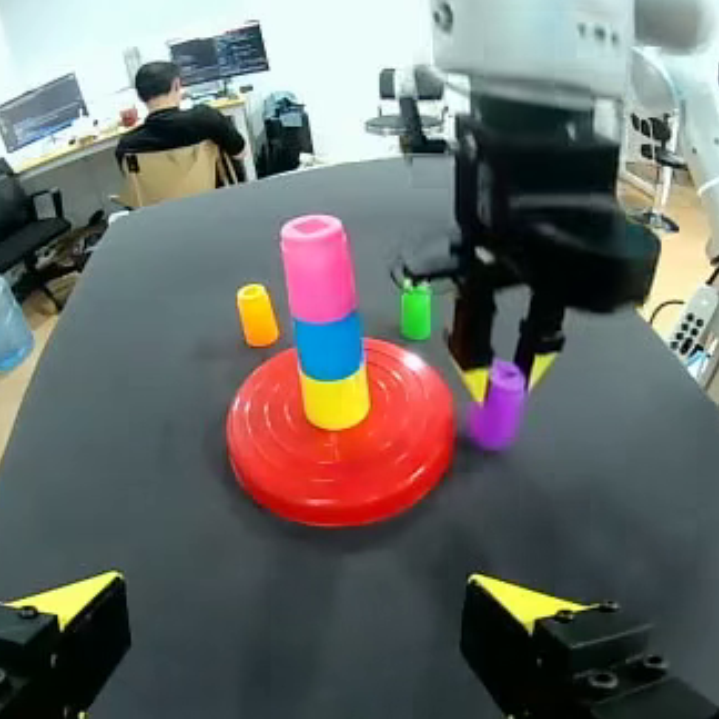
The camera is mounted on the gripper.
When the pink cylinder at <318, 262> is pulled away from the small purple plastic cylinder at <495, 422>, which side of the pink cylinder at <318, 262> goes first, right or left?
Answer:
left
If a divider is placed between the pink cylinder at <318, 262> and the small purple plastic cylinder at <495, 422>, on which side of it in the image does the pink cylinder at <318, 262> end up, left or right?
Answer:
left
